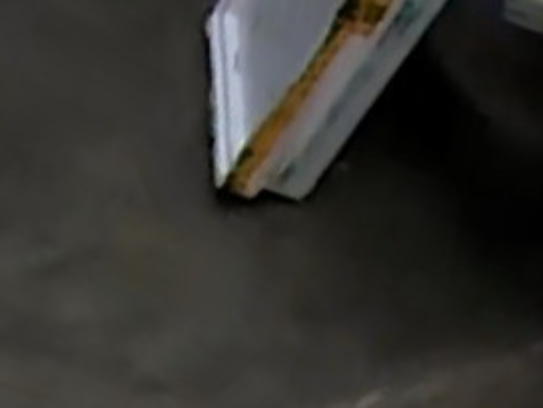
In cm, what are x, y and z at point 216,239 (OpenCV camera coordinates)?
(-7.2, 4.6, 183.6)

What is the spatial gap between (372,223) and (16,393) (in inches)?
19.24

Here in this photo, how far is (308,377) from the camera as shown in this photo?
5.185 feet

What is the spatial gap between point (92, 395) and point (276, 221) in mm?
359

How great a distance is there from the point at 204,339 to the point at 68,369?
15.6 centimetres

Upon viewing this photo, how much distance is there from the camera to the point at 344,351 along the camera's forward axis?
161.4cm

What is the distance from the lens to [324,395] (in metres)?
1.568

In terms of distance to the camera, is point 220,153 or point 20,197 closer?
point 220,153

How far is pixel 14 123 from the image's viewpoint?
194.8 cm

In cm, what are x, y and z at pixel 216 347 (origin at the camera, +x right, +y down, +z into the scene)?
(-6.2, 16.4, 159.7)

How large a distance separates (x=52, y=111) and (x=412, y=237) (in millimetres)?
542

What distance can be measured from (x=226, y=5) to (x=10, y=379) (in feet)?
2.051

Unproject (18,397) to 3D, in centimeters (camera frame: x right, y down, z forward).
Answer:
(-28.8, 22.0, 161.7)

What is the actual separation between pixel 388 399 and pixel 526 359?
16.1 cm

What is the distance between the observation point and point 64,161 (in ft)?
6.432

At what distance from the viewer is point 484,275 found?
5.638ft

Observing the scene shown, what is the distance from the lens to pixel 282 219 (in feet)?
5.944

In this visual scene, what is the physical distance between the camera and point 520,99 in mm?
1633

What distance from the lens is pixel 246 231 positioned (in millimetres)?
1827
